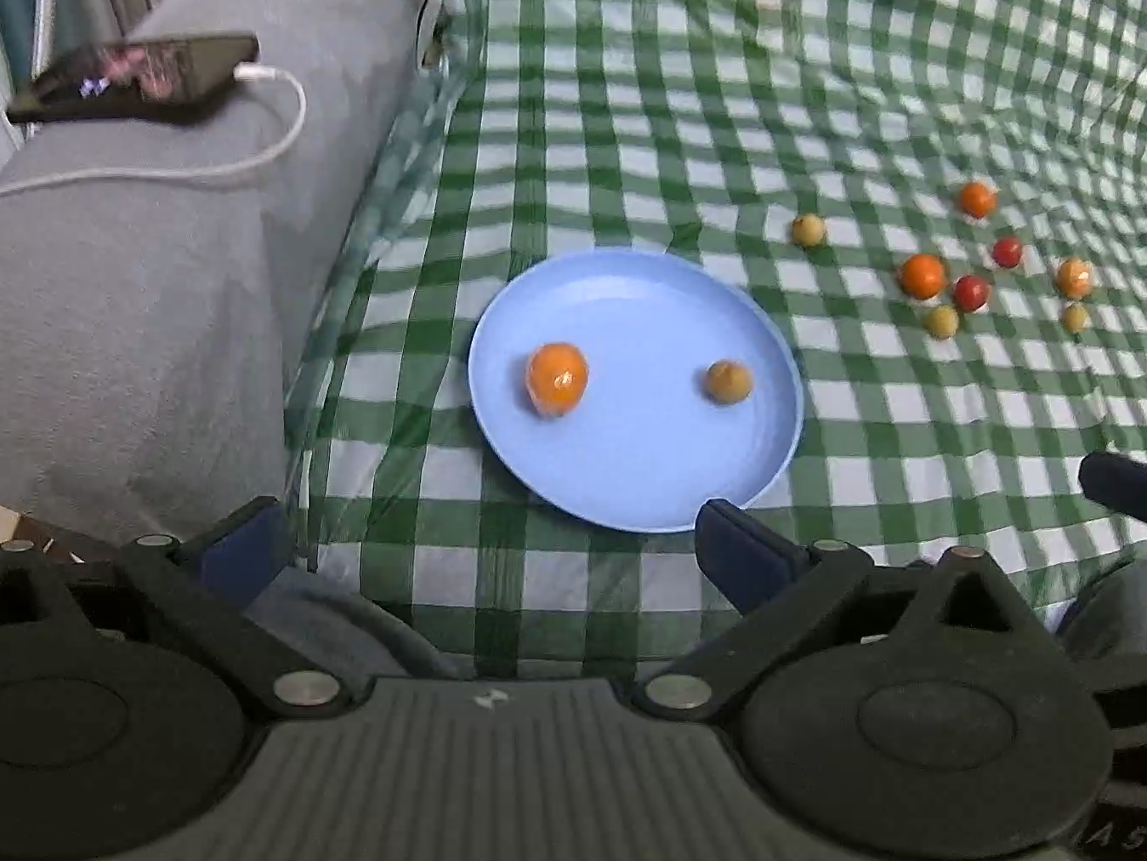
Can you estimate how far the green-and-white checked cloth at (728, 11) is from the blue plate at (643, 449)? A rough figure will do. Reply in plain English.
The 3D distance between the blue plate at (643, 449) and the green-and-white checked cloth at (728, 11) comes to 20 inches.
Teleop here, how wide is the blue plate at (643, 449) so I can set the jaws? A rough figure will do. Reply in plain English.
For the blue plate at (643, 449), the width is 8 inches.
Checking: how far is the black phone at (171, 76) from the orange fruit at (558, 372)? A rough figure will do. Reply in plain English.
A string stretched from the black phone at (171, 76) to the orange fruit at (558, 372) would measure 10 inches.
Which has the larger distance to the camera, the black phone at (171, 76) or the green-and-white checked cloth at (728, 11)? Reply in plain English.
Of the black phone at (171, 76) and the green-and-white checked cloth at (728, 11), the one sitting further away is the green-and-white checked cloth.
